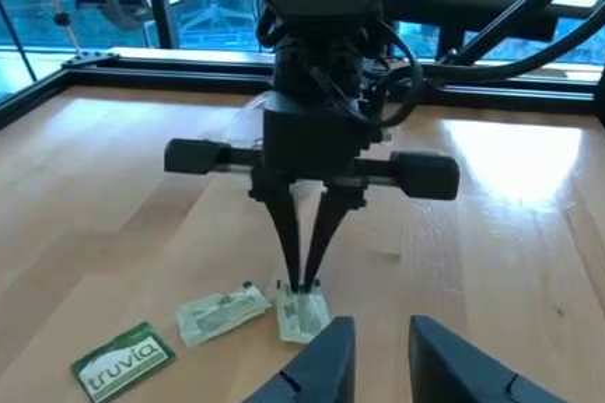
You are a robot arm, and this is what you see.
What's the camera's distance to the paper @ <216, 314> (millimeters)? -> Approx. 309 millimeters
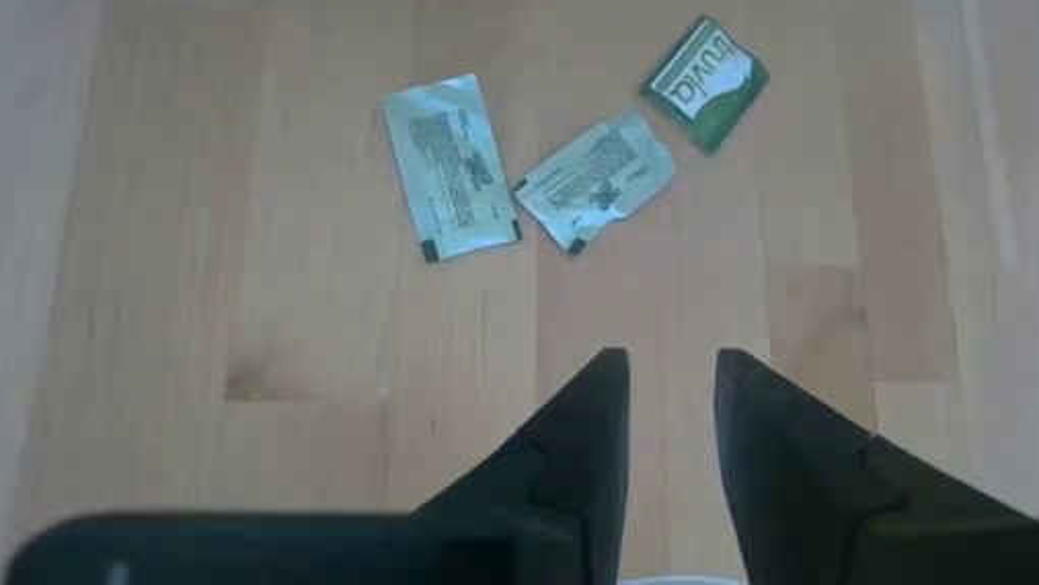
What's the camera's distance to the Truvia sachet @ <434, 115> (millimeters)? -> Approx. 234 millimeters
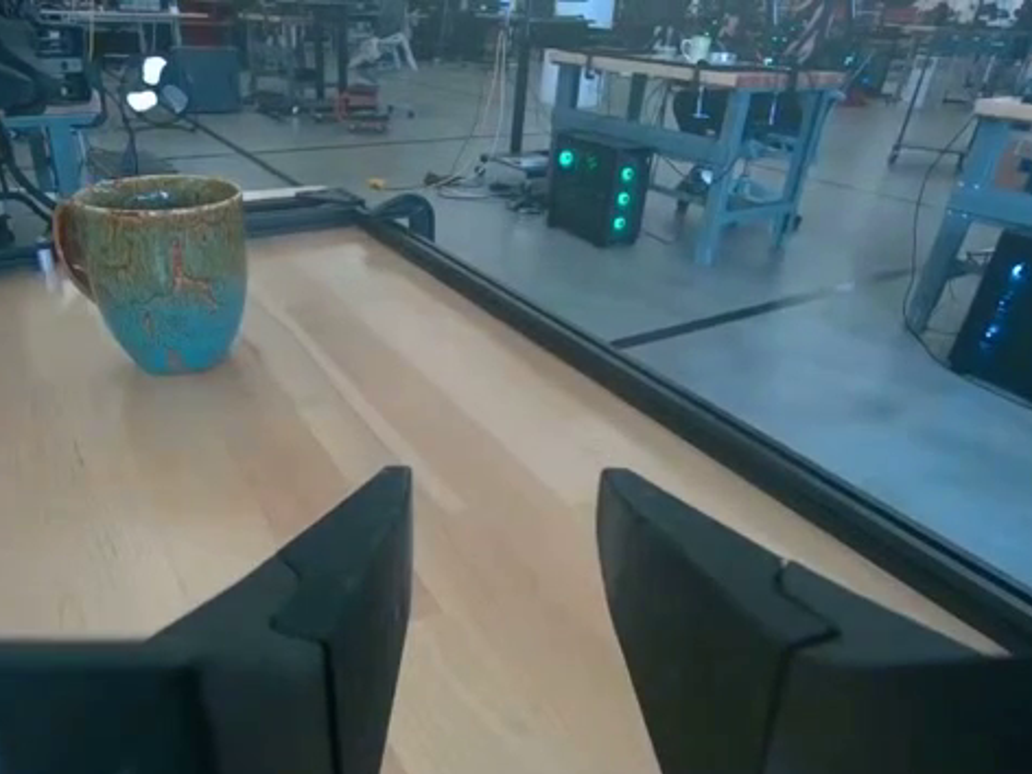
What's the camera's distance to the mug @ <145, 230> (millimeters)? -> Approx. 408 millimeters
